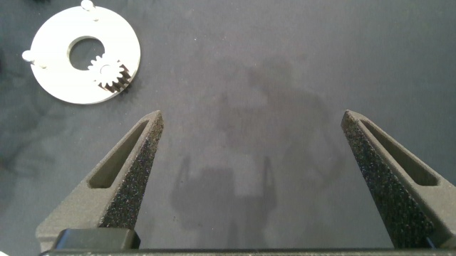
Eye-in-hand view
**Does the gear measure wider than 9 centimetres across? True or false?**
False

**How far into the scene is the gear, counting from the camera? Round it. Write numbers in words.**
Twenty-nine centimetres

